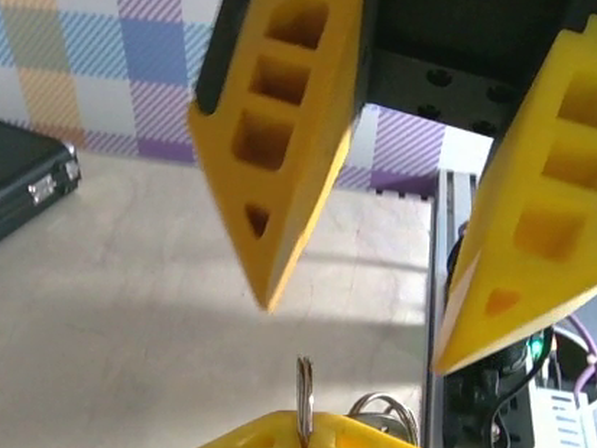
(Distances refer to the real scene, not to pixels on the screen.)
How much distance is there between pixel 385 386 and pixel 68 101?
63.1 cm

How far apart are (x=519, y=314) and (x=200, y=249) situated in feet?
1.798

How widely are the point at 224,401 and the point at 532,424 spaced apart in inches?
10.03

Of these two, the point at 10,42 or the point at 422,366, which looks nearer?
the point at 422,366

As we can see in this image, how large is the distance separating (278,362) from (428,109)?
15.19 inches

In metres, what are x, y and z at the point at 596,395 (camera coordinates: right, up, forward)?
(0.258, -0.149, 0.486)

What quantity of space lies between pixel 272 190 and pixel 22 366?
472 mm

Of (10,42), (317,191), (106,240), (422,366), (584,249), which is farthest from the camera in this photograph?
(10,42)

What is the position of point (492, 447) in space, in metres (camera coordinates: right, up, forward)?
(0.151, -0.174, 0.436)

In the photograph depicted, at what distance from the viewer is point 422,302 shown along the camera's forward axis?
57.1 centimetres

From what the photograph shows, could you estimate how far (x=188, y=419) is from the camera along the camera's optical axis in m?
0.455

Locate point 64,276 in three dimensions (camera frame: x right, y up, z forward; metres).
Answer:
(-0.241, -0.054, 0.581)

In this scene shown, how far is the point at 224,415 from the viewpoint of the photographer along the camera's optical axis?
1.508ft

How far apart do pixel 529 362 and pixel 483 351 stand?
451 mm

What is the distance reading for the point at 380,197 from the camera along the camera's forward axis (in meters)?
0.718

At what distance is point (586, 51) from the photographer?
0.099 metres

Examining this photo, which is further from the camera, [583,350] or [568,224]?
[583,350]

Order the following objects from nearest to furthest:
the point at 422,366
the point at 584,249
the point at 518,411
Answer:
the point at 584,249
the point at 518,411
the point at 422,366

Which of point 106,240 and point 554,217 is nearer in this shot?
point 554,217

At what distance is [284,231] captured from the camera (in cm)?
10.3

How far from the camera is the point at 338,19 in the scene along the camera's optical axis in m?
0.105

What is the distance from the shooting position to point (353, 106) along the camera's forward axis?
13.7 cm

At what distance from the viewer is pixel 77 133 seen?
0.869 metres
